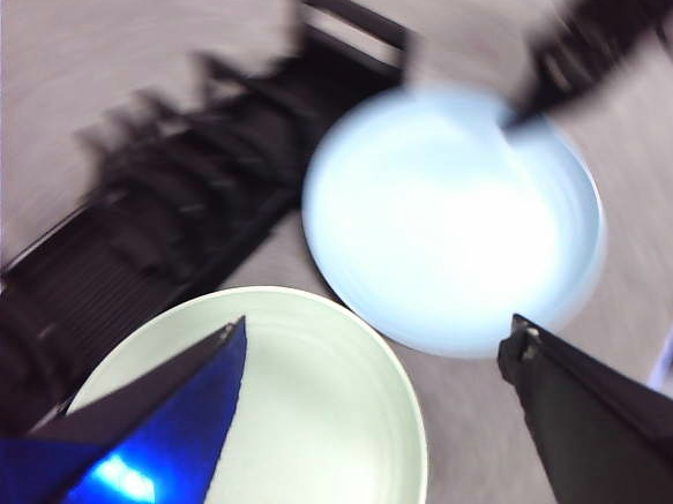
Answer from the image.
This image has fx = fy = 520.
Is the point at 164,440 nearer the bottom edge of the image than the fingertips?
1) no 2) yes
2) yes
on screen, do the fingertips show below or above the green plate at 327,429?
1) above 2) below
1) above
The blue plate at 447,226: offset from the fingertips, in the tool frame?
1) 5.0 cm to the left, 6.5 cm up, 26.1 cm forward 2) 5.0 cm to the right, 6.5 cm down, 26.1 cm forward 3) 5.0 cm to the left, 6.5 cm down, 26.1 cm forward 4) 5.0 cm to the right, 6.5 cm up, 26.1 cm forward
2) 5.0 cm to the right, 6.5 cm down, 26.1 cm forward
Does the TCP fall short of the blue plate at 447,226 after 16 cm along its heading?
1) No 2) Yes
2) Yes
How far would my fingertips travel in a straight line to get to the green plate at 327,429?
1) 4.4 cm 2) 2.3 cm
1) 4.4 cm
